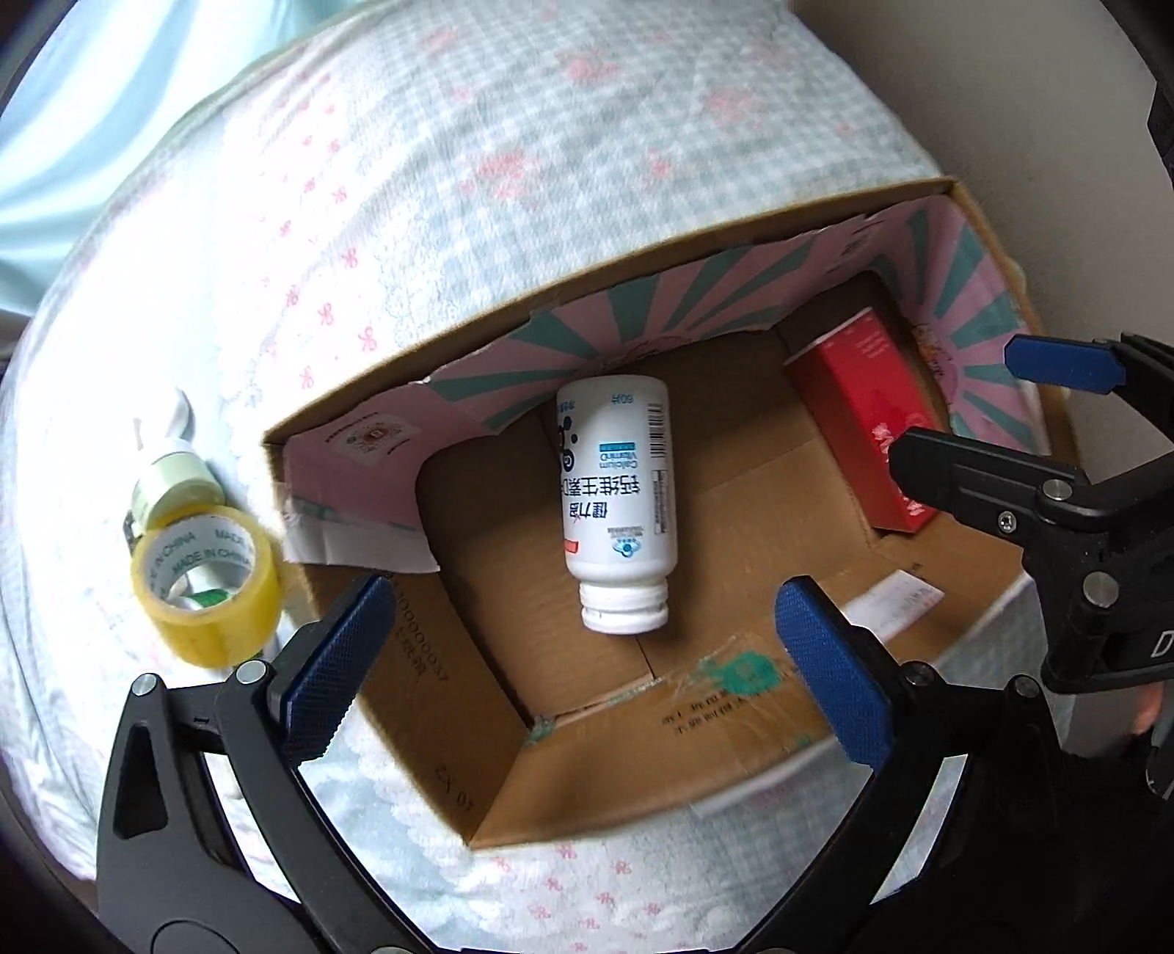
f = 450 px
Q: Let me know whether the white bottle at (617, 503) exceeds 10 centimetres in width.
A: no
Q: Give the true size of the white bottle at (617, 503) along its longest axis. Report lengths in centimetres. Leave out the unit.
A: 10.5
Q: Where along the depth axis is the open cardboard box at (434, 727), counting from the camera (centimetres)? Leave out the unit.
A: 14.4
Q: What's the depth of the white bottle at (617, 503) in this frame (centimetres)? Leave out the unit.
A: 16.8
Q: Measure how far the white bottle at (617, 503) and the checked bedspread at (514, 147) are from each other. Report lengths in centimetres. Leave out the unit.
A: 23.0
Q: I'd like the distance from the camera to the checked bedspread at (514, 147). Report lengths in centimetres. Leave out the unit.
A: 23.2
